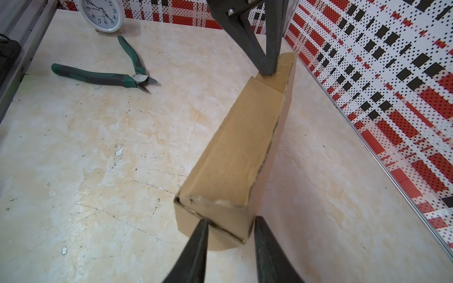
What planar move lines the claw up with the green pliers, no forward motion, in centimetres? left 18.1cm, up 4.0cm
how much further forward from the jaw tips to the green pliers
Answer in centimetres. 28.1cm
